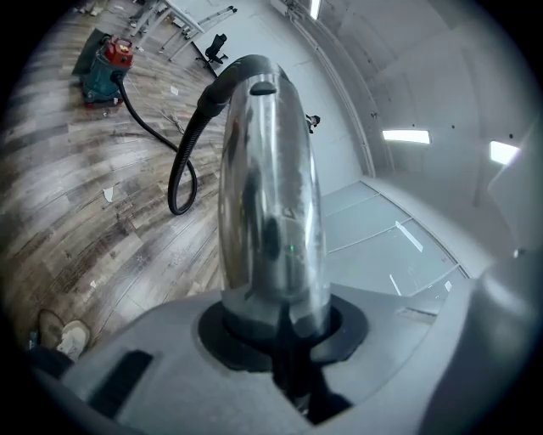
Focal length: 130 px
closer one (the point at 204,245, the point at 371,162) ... point at 204,245
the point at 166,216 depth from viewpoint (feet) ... 2.4
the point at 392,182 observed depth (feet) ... 8.4
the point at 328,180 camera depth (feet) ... 12.4
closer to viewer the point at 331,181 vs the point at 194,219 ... point at 194,219
